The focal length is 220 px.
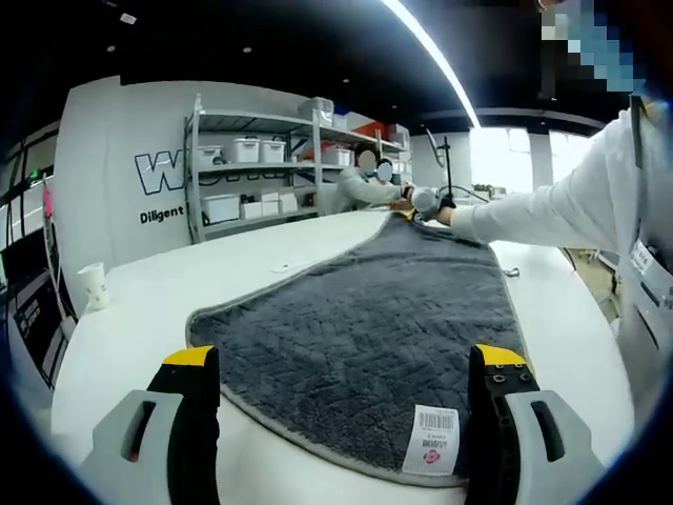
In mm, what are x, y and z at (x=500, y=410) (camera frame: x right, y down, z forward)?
(64, 64, 54)

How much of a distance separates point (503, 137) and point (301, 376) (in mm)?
7131

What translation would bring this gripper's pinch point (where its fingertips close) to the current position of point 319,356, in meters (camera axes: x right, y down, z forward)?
(-0.016, 0.039, 0.052)

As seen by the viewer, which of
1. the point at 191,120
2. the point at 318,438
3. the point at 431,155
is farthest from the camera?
the point at 431,155

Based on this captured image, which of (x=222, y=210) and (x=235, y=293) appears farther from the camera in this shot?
(x=222, y=210)

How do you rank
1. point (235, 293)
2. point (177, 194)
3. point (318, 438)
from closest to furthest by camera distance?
point (318, 438)
point (235, 293)
point (177, 194)

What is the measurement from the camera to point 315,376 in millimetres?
154

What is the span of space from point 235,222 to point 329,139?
216.0 cm

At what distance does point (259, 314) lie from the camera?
239mm

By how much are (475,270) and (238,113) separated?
2.375 m

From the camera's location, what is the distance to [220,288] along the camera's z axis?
354 millimetres

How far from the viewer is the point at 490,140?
474.9 cm

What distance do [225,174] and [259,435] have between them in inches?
109.51

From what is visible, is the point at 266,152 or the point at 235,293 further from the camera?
the point at 266,152

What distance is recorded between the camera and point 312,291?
30.1 cm

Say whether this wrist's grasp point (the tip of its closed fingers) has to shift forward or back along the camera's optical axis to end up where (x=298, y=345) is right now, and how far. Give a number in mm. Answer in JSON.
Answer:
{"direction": "forward", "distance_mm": 67}

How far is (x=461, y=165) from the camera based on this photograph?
5525mm

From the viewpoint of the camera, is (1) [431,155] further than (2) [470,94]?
Yes

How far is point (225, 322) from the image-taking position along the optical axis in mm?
209

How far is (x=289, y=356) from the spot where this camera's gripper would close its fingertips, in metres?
0.078

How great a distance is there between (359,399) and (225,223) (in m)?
2.278

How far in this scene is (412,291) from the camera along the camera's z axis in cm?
28.3

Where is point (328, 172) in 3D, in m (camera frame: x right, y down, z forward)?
(-0.194, -1.258, 3.373)

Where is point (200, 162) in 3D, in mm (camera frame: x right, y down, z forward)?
(-1326, -840, 1680)

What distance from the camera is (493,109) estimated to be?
3701mm

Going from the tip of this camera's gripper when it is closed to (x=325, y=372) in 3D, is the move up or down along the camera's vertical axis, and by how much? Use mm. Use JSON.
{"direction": "down", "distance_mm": 45}

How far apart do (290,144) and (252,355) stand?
3290 millimetres
